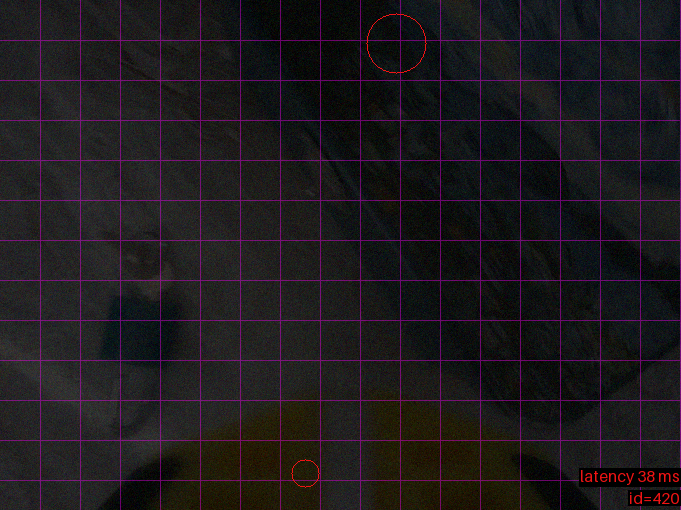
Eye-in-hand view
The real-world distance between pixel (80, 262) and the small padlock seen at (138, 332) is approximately 0.040 meters.
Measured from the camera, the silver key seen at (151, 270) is 0.166 meters away.
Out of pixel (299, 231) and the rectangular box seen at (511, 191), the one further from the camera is pixel (299, 231).
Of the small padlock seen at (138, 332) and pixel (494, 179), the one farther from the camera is the small padlock seen at (138, 332).
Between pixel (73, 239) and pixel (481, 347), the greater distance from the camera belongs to pixel (73, 239).
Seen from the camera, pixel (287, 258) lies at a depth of 0.171 meters.
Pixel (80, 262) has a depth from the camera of 0.165 meters.
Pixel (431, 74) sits 0.103 meters from the camera.
